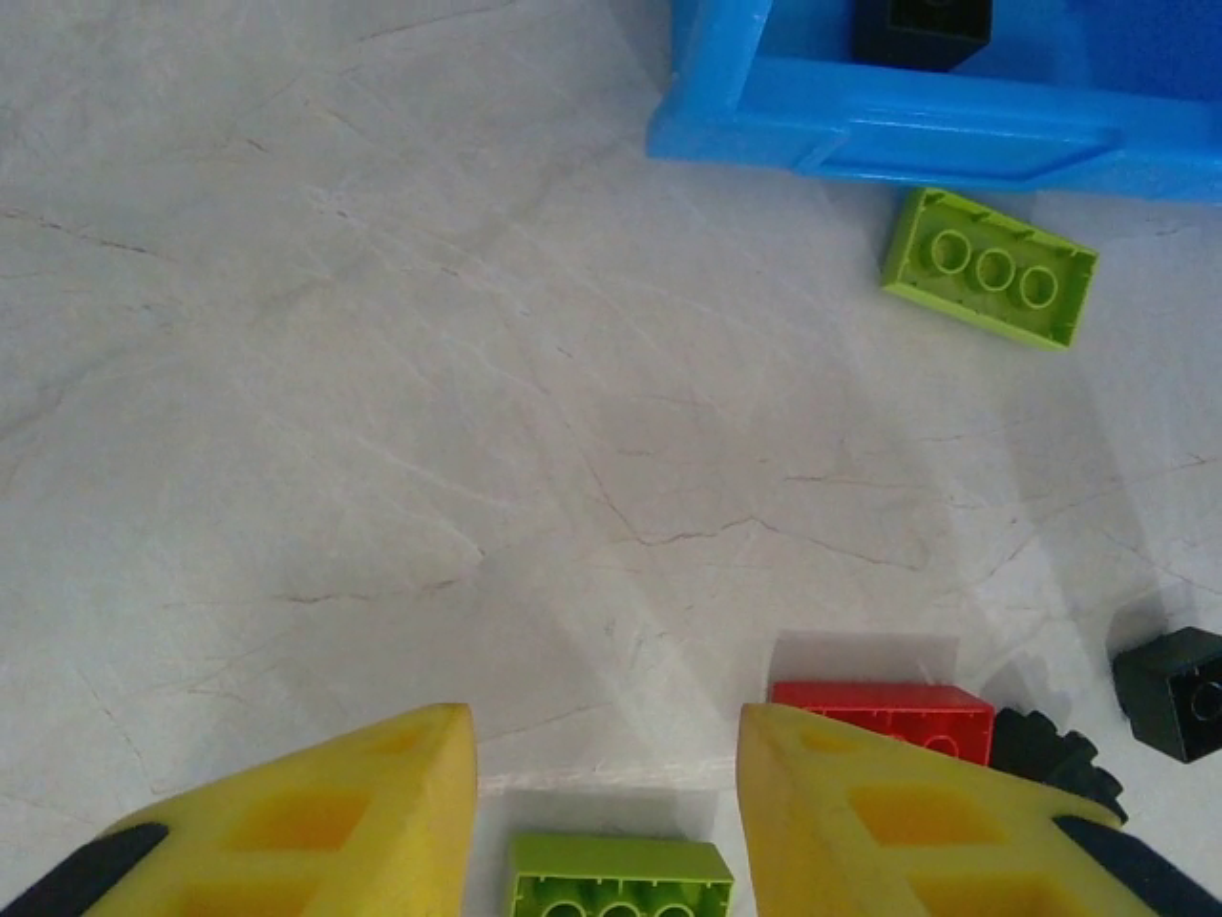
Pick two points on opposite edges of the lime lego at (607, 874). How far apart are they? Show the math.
Physical size: about 6.3 cm
Opposite edges: (510, 874), (730, 874)
Size in pixels = 730 - 510 = 220 px
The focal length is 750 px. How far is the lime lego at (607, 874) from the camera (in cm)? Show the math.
Depth = focal length * physical size / size in pixels = 750 * 6.3 / 220 = 21.5 cm
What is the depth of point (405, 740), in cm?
8.0
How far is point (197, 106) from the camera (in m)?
0.195
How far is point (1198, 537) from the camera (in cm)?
26.1
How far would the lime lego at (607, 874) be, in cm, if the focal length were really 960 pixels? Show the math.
Depth = focal length * physical size / size in pixels = 960 * 6.3 / 220 = 27.5 cm
